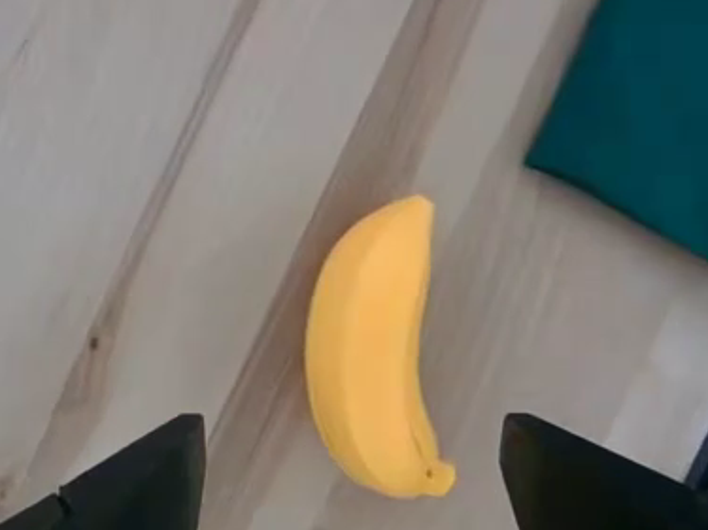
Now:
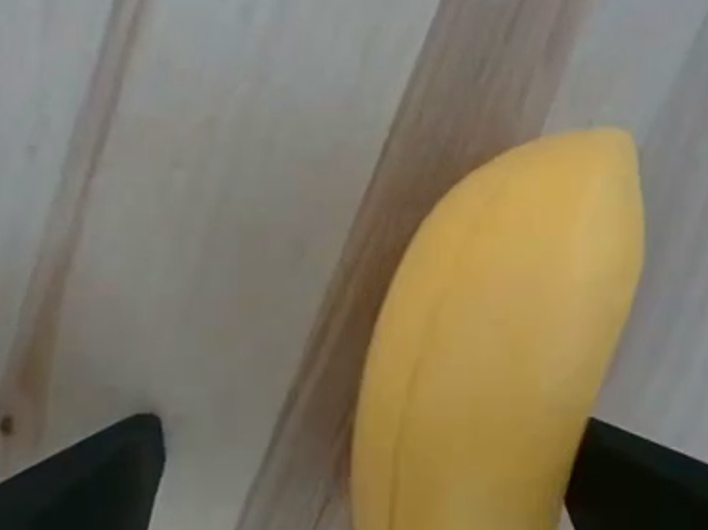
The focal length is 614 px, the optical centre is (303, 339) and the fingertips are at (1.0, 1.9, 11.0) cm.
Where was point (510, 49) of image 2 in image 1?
[385, 164]
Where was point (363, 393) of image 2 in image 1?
[307, 339]
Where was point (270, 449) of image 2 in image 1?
[239, 377]
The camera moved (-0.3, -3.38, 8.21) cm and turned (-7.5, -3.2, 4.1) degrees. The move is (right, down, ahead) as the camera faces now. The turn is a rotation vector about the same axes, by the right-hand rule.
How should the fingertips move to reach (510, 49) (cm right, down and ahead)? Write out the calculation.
Same point in image 1: (385, 164)
Lens distortion: small
Without the rotation = (385, 164) rotated by (7.5, 3.2, -4.1) degrees = (409, 64)
Parallax in x = 409 - 510 = -101 px
Pixels from centre = 409 - 303 = 106 px
Depth = (focal length × move right - pixels from centre × move ahead) / parallax = (614 × (-0.3) - 106 × 8.21) / (-101) = (-184.2 - 870.26) / (-101) = -1054.46 / (-101) = 10.4 cm
Right of the camera = (x - centre x) × depth / focal length = (510 - 303) × 10.4 / 614 = 3.5 cm
Down from the camera = (y - centre y) × depth / focal length = (49 - 339) × 10.4 / 614 = -4.9 cm
Offset = (right, down, depth) - fingertips = (3.5, -4.9, 10.4) - (1.0, 1.9, 11.0) = (2.5, -6.8, -0.6) cm
Between the fingers? no
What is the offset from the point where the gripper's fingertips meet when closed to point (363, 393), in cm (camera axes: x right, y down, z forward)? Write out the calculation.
Same point in image 1: (307, 339)
Lens distortion: small
Without the rotation = (307, 339) rotated by (7.5, 3.2, -4.1) degrees = (339, 257)
Parallax in y = 257 - 393 = -136 px
Pixels from centre = 257 - 339 = -82 px
Depth = (focal length × move down - pixels from centre × move ahead) / parallax = (614 × (-3.38) - (-82) × 8.21) / (-136) = (-2075.32 - (-673.22)) / (-136) = -1402.1 / (-136) = 10.3 cm
Right of the camera = (x - centre x) × depth / focal length = (363 - 303) × 10.3 / 614 = 1.0 cm
Down from the camera = (y - centre y) × depth / focal length = (393 - 339) × 10.3 / 614 = 0.9 cm
Offset = (right, down, depth) - fingertips = (1.0, 0.9, 10.3) - (1.0, 1.9, 11.0) = (0.0, -1.0, -0.7) cm
Between the fingers? maybe
